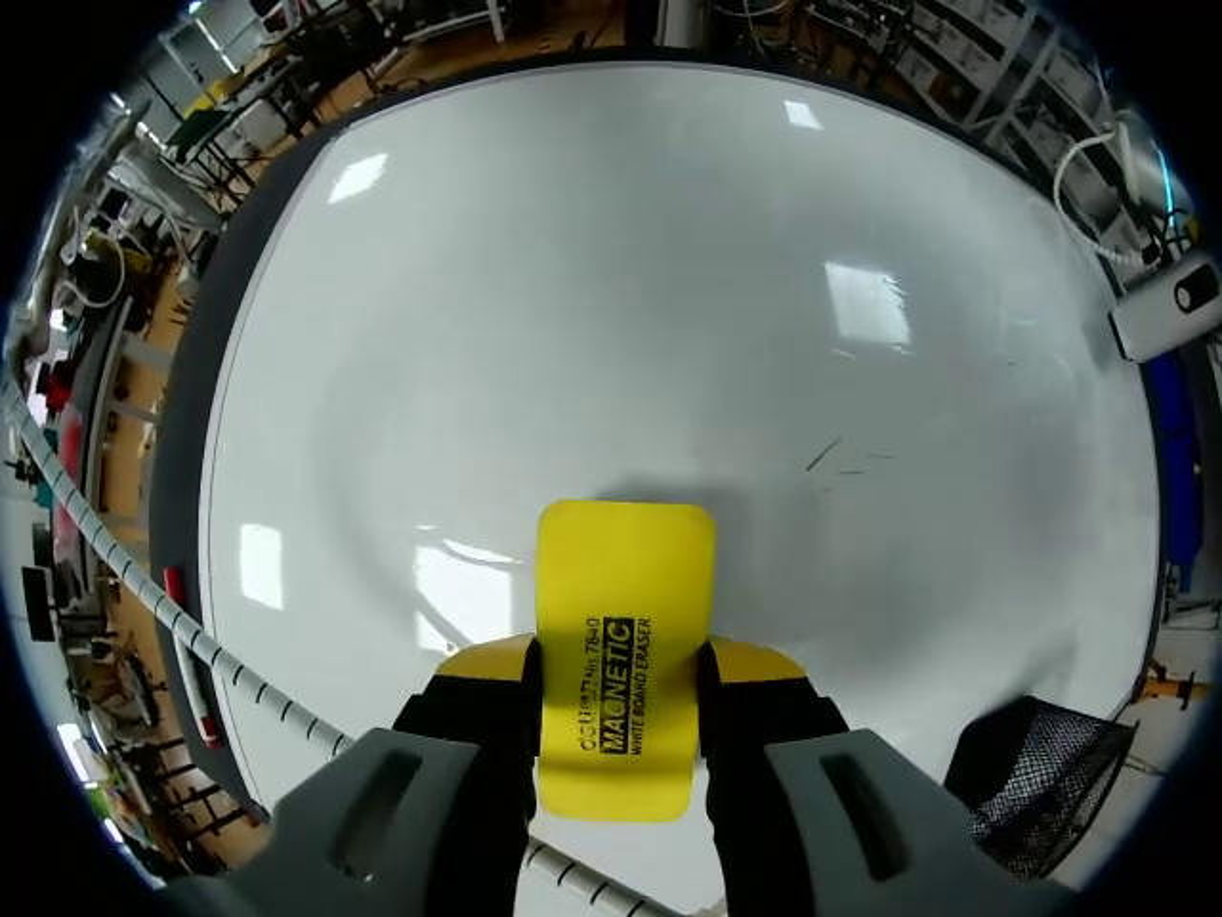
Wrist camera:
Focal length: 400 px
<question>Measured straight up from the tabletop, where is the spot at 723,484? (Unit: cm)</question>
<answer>approximately 0.0 cm</answer>
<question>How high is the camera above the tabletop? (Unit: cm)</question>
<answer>approximately 14.1 cm</answer>
